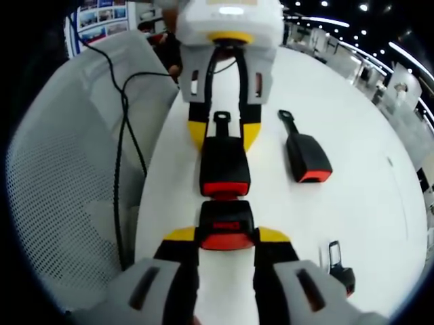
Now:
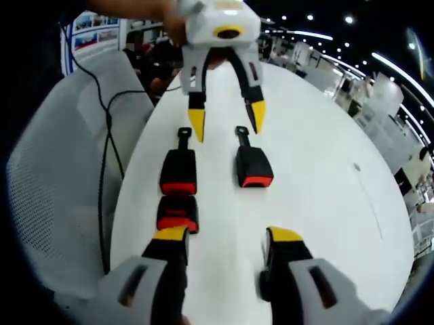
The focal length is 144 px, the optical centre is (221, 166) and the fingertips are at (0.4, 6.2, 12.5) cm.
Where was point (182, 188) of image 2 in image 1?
[231, 188]
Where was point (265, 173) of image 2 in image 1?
[324, 166]
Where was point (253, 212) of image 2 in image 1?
[312, 213]
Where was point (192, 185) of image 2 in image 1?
[244, 184]
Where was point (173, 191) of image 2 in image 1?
[217, 192]
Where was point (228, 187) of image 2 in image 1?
[283, 183]
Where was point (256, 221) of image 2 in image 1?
[315, 223]
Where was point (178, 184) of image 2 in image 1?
[224, 184]
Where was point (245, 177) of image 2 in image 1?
[304, 171]
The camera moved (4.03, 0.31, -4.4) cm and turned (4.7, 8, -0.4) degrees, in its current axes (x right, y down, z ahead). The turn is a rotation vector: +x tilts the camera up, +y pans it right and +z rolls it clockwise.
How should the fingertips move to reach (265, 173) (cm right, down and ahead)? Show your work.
Same point in image 1: (324, 166)
Lens distortion: too large to triangulate
Depth by eye: about 19.9 cm
Right of the camera: about 6.3 cm
Down from the camera: about 1.1 cm
From the fingertips = (right, down, depth) - fingertips = (6.3, 1.1, 19.9) - (0.4, 6.2, 12.5) = (5.9, -5.1, 7.4) cm
Would closing now pinch that exact spot? no
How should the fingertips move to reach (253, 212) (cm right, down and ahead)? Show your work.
Same point in image 1: (312, 213)
Lens distortion: too large to triangulate
Depth by eye: about 19.0 cm
Right of the camera: about 4.6 cm
Down from the camera: about 6.5 cm
From the fingertips = (right, down, depth) - fingertips = (4.6, 6.5, 19.0) - (0.4, 6.2, 12.5) = (4.2, 0.3, 6.5) cm
Would closing now pinch that exact spot? no
